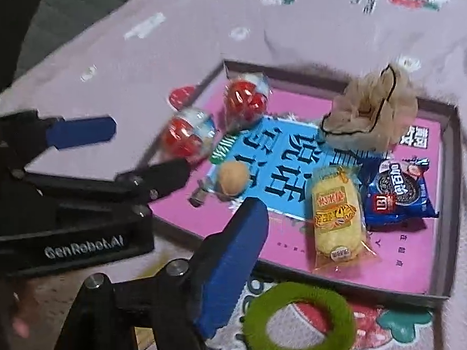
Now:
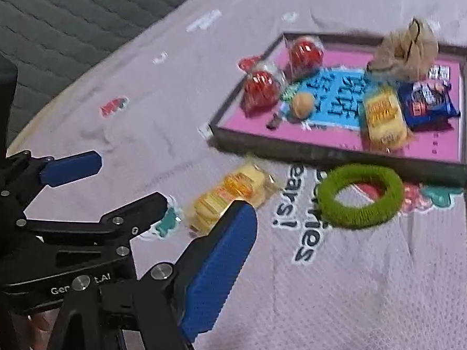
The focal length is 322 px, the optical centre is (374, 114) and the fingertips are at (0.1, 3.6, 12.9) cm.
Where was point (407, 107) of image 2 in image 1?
[369, 199]
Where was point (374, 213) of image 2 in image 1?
out of view
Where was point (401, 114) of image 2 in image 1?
[360, 212]
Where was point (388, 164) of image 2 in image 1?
[336, 288]
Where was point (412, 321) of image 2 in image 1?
out of view
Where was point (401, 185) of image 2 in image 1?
[353, 314]
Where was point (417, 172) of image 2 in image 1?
[375, 296]
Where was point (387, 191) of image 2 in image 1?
[334, 331]
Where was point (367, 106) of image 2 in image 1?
[316, 193]
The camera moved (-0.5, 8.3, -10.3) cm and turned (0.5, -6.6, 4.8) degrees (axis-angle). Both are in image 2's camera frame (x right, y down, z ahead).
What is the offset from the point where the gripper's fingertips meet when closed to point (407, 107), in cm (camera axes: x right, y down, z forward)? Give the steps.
In image 1: (369, 199)
Lens distortion: small
With the camera's turn undone = (369, 199) rotated by (-0.5, 6.6, -4.8) degrees = (414, 201)
Parallax in y = 201 - 107 = 94 px
Pixels from centre = 201 - 114 = 87 px
Depth = (focal length · move down - pixels from centre · move ahead) / parallax = (322 · 8.3 - 87 · (-10.3)) / 94 = (2672.6 - (-896.1)) / 94 = 3568.7 / 94 = 38.0 cm
Right of the camera = (x - centre x) · depth / focal length = (407 - 374) · 38.0 / 322 = 3.9 cm
Down from the camera = (y - centre y) · depth / focal length = (107 - 114) · 38.0 / 322 = -0.8 cm
Offset = (right, down, depth) - fingertips = (3.9, -0.8, 38.0) - (0.1, 3.6, 12.9) = (3.8, -4.4, 25.1) cm
Between the fingers? no
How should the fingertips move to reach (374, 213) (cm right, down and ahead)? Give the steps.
In image 1: out of view, so can't triangulate
Depth by eye ≈ 27.3 cm
Right of the camera ≈ 0.0 cm
Down from the camera ≈ 8.7 cm
Offset = (right, down, depth) - fingertips = (0.0, 8.7, 27.3) - (0.1, 3.6, 12.9) = (-0.1, 5.1, 14.4) cm
Between the fingers? no
